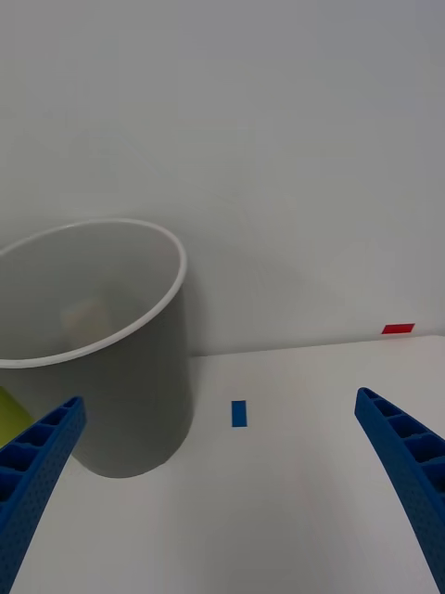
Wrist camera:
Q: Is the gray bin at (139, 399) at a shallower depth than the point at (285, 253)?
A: yes
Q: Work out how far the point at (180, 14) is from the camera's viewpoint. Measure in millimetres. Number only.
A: 292
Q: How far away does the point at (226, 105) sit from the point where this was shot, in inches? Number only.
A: 13.2
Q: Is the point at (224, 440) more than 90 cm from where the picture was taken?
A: no
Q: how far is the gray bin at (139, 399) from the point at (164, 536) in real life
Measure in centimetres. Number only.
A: 15.3
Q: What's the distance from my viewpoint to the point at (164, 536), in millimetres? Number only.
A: 359
